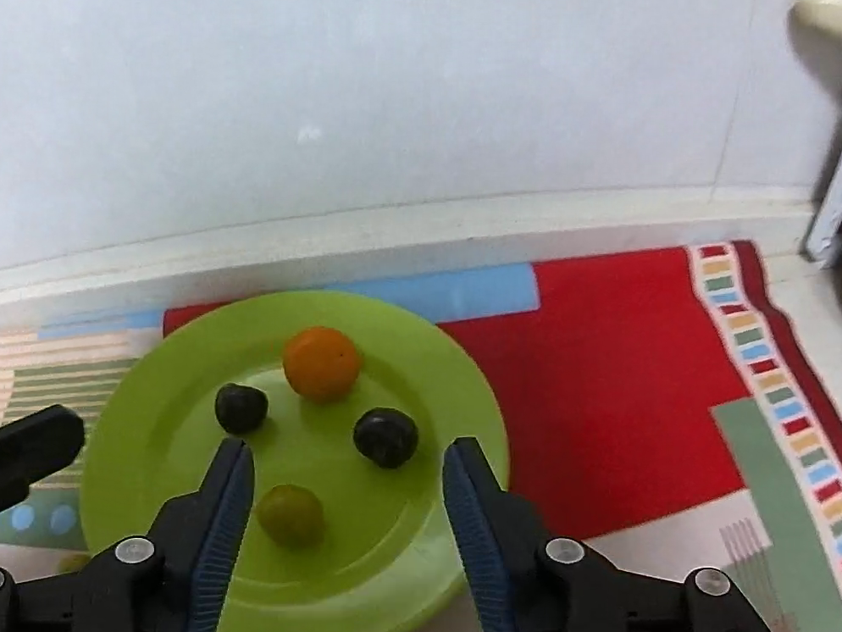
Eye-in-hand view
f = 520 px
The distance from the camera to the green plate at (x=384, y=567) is 20.9 centimetres.
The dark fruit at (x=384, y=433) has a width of 3.1 centimetres.
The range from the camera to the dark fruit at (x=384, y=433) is 23.9 centimetres.
